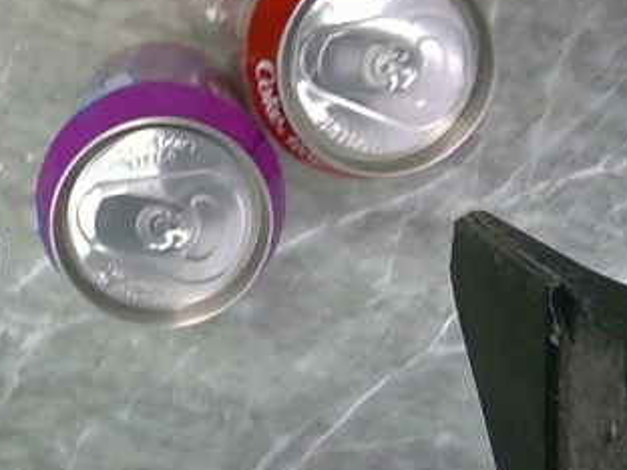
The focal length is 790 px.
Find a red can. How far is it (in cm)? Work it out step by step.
Location: (364, 59)
Edges: (250, 94), (485, 16)
Size in pixels = √((485 - 250)² + (94 - 16)²) = 248 px
Physical size ≈ 6.0 cm
Distance = focal length × physical size / size in pixels = 790 × 6.0 / 248 = 19.1 cm
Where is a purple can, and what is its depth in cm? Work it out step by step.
Location: (159, 189)
Edges: (65, 126), (271, 255)
Size in pixels = √((271 - 65)² + (255 - 126)²) = 243 px
Physical size ≈ 6.0 cm
Distance = focal length × physical size / size in pixels = 790 × 6.0 / 243 = 19.5 cm
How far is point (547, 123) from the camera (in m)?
0.320
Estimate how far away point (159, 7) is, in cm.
29.3
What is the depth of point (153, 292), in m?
0.197
